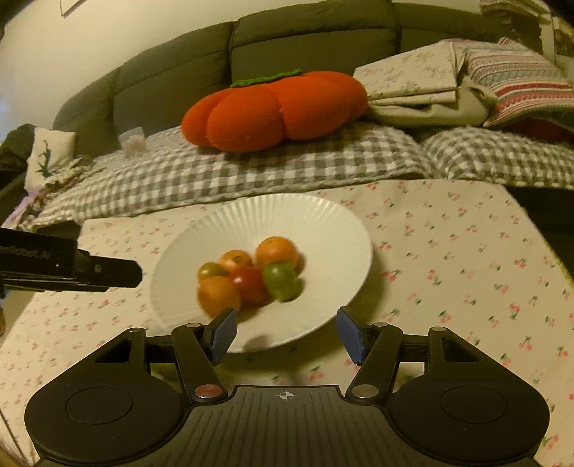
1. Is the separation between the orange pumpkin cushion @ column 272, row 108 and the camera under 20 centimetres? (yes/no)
no
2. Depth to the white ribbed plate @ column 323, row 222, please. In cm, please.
28.2 centimetres
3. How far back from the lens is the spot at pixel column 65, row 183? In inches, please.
28.3 inches
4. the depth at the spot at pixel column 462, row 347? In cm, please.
6.9 centimetres
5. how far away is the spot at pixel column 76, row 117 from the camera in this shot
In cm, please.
90.0 centimetres
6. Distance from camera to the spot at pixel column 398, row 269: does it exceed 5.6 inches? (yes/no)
yes
